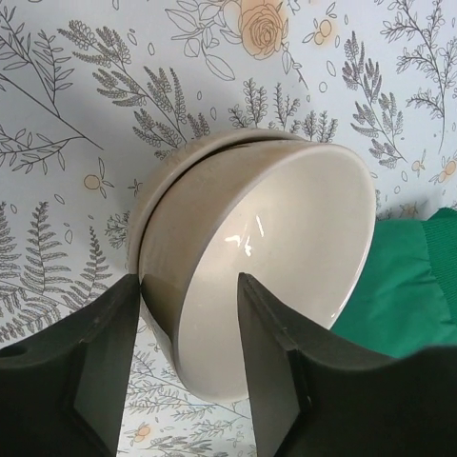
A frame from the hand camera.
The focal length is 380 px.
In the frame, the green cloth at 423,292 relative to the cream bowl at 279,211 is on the right.
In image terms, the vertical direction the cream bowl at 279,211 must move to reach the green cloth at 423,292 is down.
